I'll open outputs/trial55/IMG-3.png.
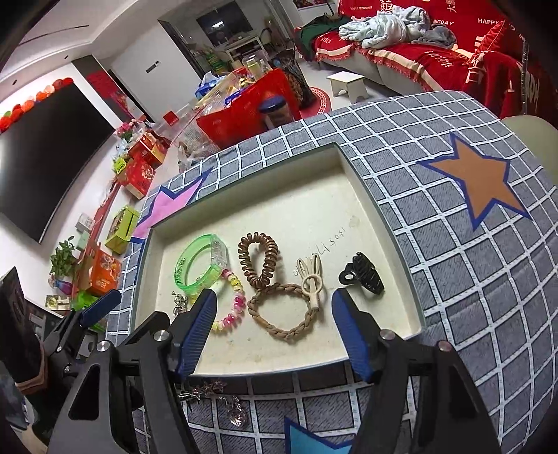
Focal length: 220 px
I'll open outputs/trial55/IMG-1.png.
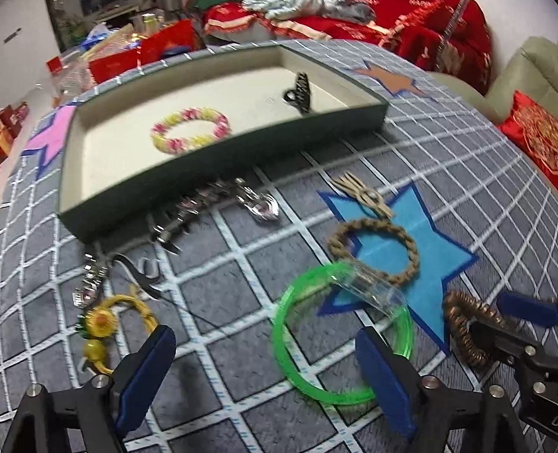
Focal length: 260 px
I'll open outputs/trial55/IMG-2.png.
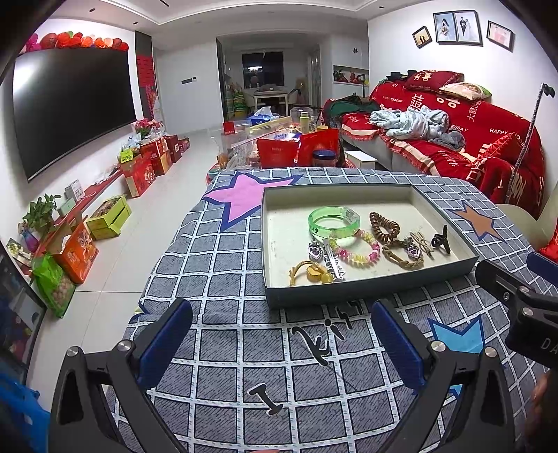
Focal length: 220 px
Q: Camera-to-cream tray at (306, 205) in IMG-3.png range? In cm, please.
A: ~23.2 centimetres
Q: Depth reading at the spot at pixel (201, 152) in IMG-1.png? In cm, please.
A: ~15.6 centimetres
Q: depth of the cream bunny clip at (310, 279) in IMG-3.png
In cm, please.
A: ~18.2 centimetres
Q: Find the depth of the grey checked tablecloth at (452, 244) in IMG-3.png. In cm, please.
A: ~14.3 centimetres
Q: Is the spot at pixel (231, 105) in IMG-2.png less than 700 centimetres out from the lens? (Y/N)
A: Y
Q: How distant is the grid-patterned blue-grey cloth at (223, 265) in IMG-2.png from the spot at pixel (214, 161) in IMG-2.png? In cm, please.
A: ~241.8 centimetres
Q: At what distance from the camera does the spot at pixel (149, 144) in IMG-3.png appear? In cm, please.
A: ~205.0 centimetres
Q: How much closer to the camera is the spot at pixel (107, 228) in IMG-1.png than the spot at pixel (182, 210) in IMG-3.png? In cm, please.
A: 12.6 centimetres
